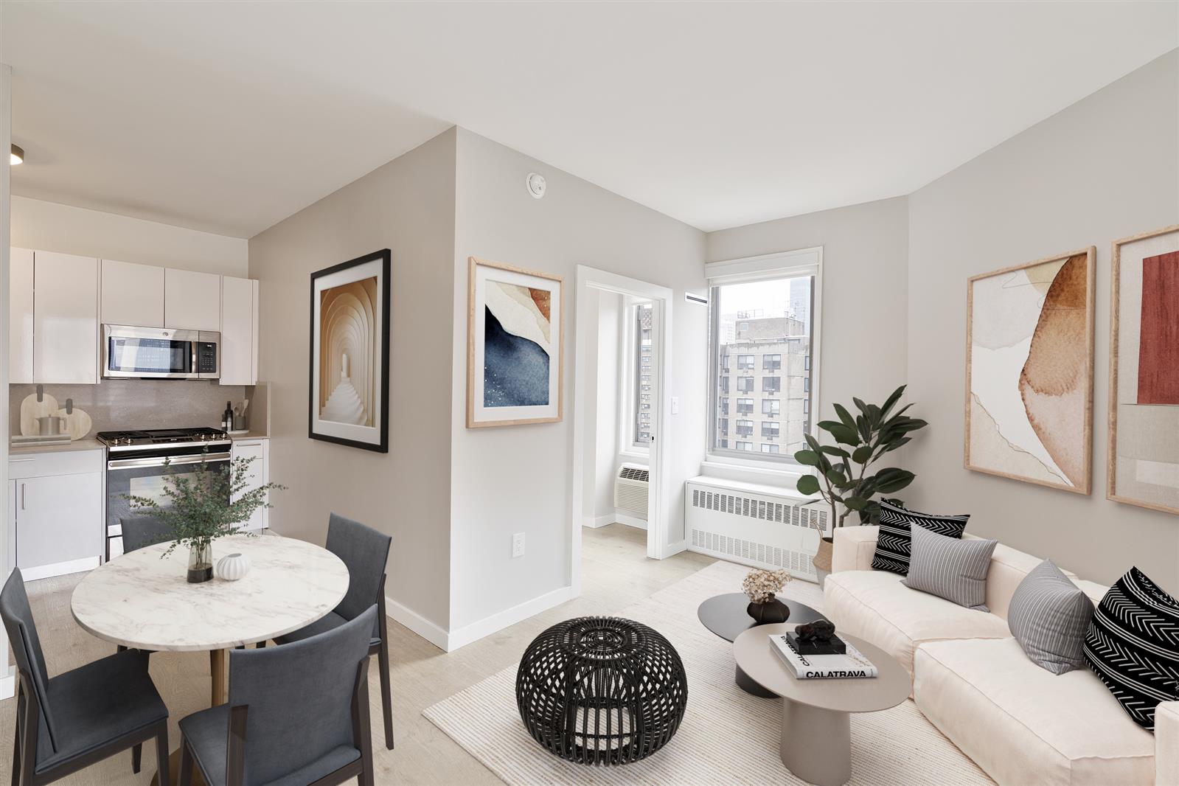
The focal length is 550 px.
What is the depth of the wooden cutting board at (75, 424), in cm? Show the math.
Opposite edges: (60, 425), (92, 425)
Physical span ≈ 25.4 cm
Span in pixels = 92 − 60 = 32 px
Distance from the camera = focal length × physical span / span in pixels = 550 × 25.4 / 32 = 436.6 cm
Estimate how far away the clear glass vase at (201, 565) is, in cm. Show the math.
Opposite edges: (199, 544), (200, 583)
Physical span ≈ 13.8 cm
Span in pixels = √((200 − 199)² + (583 − 544)²) = 39 px
Distance from the camera = focal length × physical span / span in pixels = 550 × 13.8 / 39 = 194.6 cm
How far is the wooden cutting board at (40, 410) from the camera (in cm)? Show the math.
Opposite edges: (37, 392), (37, 435)
Physical span ≈ 32.8 cm
Span in pixels = 435 − 392 = 43 px
Distance from the camera = focal length × physical span / span in pixels = 550 × 32.8 / 43 = 419.5 cm
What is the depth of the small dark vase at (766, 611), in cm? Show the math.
Opposite edges: (747, 612), (789, 609)
Physical span ≈ 19.6 cm
Span in pixels = √((789 − 747)² + (612 − 609)²) = 42 px
Distance from the camera = focal length × physical span / span in pixels = 550 × 19.6 / 42 = 256.7 cm
